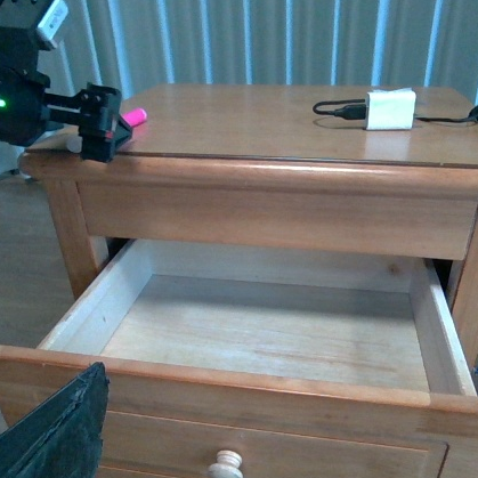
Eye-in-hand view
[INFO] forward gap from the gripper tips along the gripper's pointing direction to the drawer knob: 13 centimetres
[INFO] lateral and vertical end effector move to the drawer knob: Left 2 centimetres; down 21 centimetres
